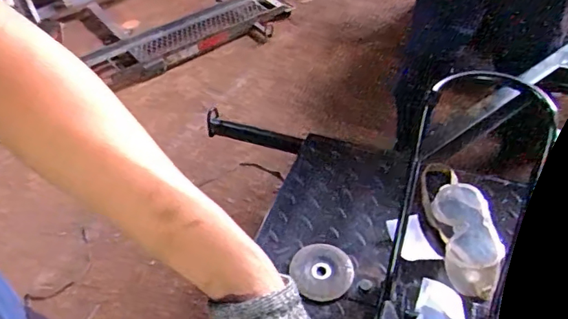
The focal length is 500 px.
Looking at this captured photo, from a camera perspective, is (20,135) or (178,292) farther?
(178,292)

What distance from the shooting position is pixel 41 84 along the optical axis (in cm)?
30.5

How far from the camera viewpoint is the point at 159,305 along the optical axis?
52.80 inches

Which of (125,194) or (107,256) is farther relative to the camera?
(107,256)

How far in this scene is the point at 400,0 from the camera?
7.209ft

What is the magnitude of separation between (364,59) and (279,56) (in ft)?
1.240

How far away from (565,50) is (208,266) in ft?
4.052

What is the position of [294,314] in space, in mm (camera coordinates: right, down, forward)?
(7, 103, 329)

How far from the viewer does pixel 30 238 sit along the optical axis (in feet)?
4.863

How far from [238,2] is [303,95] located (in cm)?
69.0

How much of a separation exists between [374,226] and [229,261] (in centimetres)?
50.2

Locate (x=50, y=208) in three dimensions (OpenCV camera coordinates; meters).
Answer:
(-0.738, 0.157, 1.573)

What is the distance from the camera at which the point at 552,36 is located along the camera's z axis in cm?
141.3

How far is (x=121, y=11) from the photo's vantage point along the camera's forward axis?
2711 millimetres

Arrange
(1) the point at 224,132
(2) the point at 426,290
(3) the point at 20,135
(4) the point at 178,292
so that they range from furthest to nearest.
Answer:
1. (4) the point at 178,292
2. (1) the point at 224,132
3. (2) the point at 426,290
4. (3) the point at 20,135

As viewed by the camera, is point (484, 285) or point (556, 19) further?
point (556, 19)

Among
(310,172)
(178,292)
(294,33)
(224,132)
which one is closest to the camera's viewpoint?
(310,172)

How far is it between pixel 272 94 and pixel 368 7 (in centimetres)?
67.9

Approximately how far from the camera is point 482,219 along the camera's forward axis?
2.436 feet

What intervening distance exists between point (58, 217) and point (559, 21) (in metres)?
1.585

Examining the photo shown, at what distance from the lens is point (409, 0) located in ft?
7.183

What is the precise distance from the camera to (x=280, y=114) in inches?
75.60

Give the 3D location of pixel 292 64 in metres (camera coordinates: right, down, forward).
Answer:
(0.035, -0.384, 2.013)
